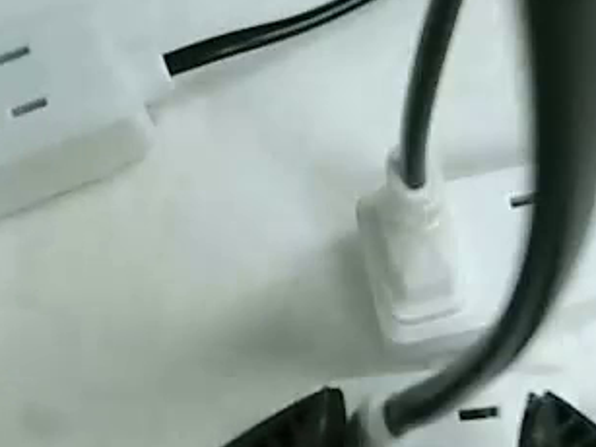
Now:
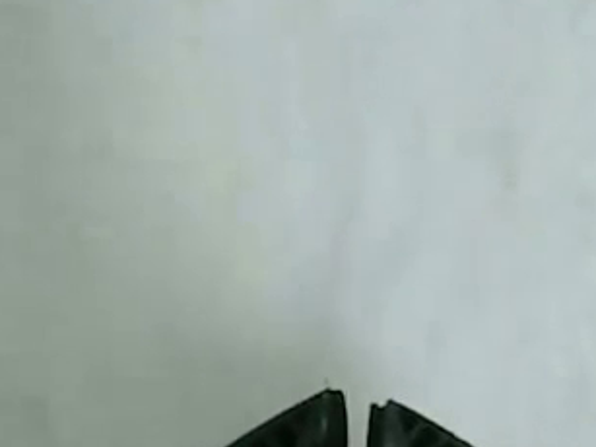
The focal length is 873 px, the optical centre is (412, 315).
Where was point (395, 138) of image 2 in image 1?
out of view
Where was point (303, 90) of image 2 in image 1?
out of view
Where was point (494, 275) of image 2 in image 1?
out of view
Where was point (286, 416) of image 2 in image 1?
on the gripper
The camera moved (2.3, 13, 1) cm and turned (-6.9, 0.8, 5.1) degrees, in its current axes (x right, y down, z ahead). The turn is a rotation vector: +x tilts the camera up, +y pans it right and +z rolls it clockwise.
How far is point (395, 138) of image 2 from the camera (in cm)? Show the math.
Match in image 1: out of view, so can't triangulate
Estimated depth ≈ 14.6 cm
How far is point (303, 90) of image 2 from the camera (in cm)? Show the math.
Match in image 1: out of view, so can't triangulate
Estimated depth ≈ 14.8 cm
